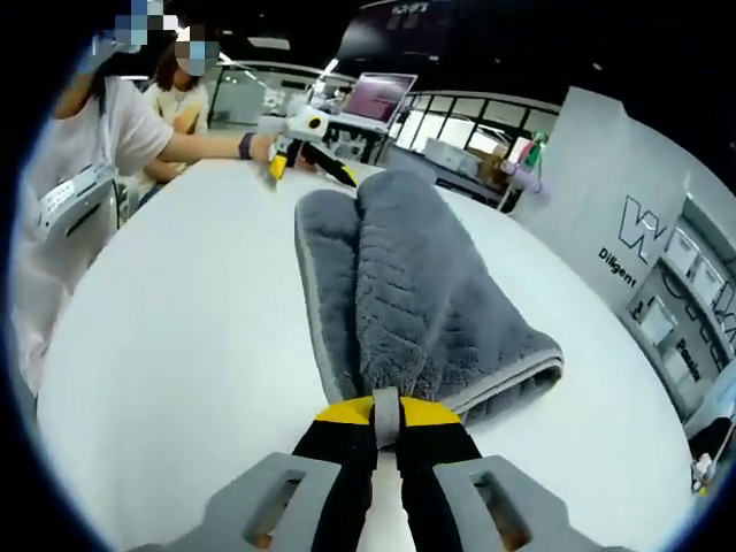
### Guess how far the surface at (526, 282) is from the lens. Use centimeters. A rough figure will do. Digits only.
38

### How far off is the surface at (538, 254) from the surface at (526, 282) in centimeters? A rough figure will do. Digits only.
37

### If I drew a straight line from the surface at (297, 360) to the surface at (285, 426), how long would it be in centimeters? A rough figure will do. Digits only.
4

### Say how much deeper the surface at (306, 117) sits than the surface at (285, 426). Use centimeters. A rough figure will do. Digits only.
24

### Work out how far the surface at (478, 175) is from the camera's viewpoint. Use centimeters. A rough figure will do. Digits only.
246

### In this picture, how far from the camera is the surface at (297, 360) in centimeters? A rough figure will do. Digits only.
13

